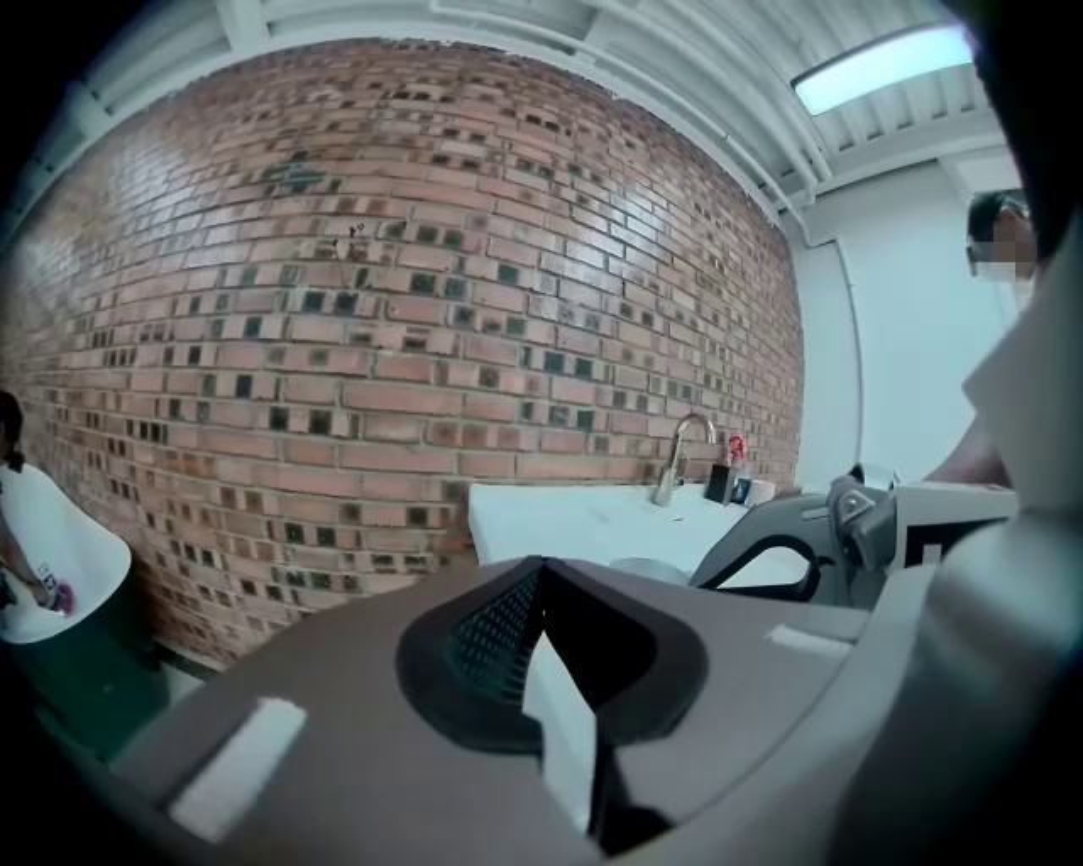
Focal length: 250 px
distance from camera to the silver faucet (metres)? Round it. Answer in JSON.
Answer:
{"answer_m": 0.63}
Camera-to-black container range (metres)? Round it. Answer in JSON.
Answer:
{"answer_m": 0.71}
